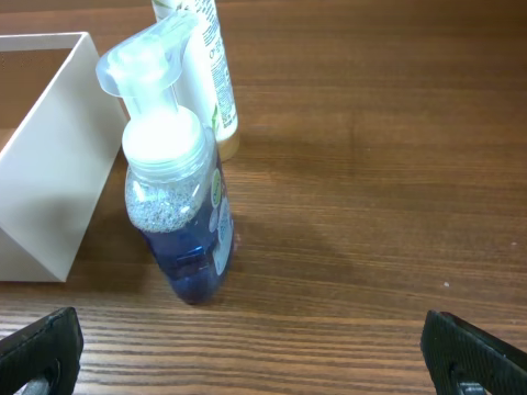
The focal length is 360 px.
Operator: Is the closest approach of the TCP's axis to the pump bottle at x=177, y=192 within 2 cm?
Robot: no
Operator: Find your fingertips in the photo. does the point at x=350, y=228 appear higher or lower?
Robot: higher
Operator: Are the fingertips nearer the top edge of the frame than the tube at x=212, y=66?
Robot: no
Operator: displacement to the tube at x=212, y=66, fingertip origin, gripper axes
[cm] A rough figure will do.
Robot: left 4, up 5, forward 21
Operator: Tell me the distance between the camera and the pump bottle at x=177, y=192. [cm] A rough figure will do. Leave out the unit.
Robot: 17
